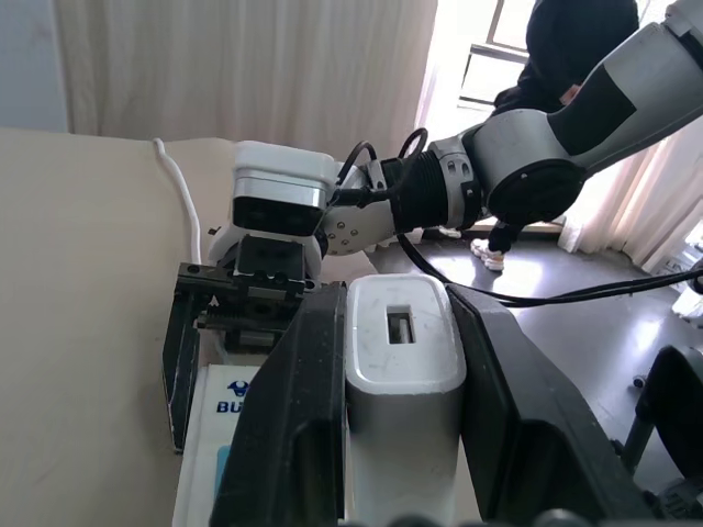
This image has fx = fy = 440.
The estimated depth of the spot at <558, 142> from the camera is 0.292 m.
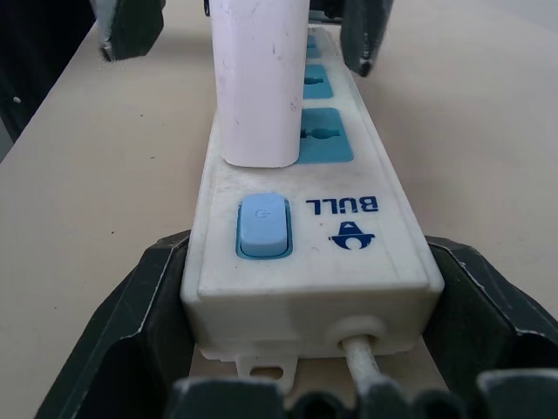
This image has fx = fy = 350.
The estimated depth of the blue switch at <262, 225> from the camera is 0.077 m.
